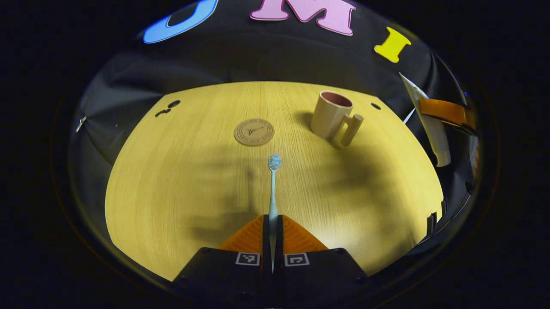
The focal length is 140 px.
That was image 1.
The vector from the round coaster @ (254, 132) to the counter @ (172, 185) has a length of 21.7 centimetres.
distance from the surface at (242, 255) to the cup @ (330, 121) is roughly 28.3 centimetres
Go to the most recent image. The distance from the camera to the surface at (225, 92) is 42.5 centimetres.
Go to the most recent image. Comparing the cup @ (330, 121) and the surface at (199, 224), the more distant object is the cup @ (330, 121).
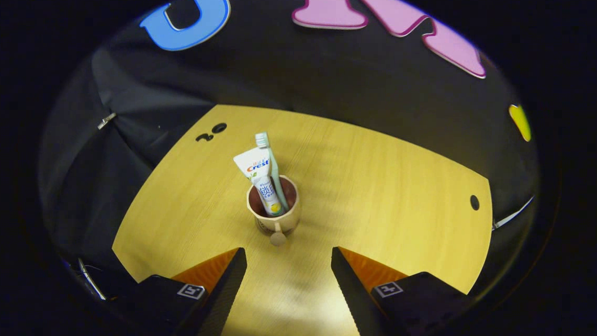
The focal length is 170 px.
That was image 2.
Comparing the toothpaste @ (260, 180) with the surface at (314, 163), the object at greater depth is the surface at (314, 163).
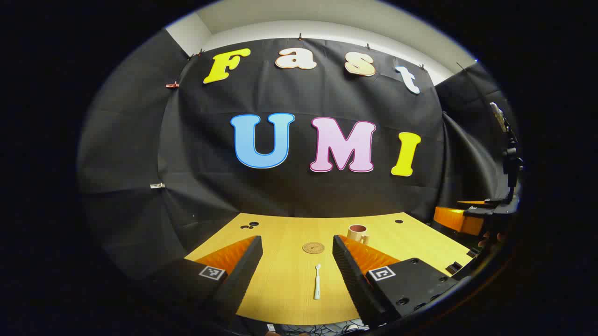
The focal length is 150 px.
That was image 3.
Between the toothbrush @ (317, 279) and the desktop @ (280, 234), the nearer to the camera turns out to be the toothbrush.
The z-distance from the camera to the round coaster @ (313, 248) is 53.0 centimetres.
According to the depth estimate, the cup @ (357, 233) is 48.6 centimetres from the camera.
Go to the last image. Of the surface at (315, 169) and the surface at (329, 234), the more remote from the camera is the surface at (315, 169).
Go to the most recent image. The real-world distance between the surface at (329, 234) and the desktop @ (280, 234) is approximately 22.9 centimetres.
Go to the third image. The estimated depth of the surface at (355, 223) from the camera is 74.4 centimetres.
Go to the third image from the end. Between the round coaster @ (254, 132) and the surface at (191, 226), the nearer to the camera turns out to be the surface at (191, 226).
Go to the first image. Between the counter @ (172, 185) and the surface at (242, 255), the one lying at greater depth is the counter @ (172, 185).
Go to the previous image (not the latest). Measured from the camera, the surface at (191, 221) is 32.0 centimetres away.
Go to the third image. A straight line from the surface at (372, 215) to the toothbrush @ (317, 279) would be 63.9 centimetres long.
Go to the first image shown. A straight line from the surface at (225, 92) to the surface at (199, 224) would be 47.1 centimetres long.
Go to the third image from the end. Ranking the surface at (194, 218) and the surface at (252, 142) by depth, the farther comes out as the surface at (252, 142).
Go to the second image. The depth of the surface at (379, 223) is 30.0 centimetres.
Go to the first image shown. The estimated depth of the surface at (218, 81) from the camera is 44.5 centimetres.
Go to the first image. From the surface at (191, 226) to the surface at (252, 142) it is 22.0 centimetres.
